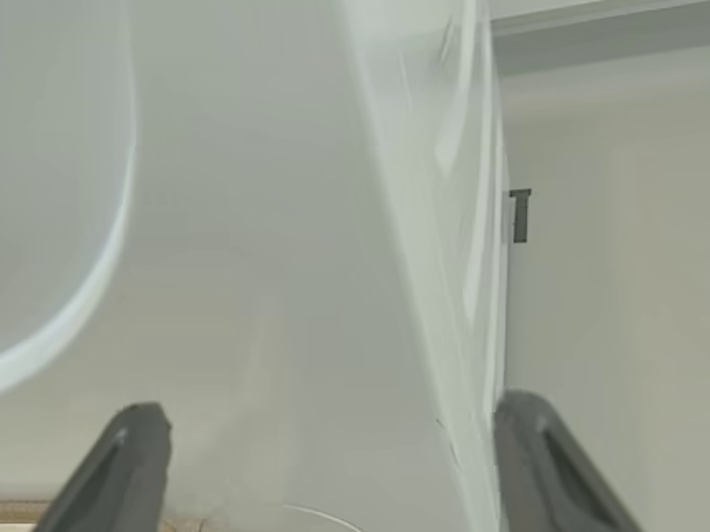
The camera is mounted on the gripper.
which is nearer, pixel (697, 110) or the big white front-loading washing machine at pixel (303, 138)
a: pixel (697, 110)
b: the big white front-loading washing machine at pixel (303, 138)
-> b
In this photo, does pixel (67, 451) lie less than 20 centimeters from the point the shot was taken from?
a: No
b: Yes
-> a
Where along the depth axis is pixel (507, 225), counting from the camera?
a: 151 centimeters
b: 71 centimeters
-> b
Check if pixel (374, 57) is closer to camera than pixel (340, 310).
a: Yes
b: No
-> a
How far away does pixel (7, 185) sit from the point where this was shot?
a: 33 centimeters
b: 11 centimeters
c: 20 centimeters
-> a
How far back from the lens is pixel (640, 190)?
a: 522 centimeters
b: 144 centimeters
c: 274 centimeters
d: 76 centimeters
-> d
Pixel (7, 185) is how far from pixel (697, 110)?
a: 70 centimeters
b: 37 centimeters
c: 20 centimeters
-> a
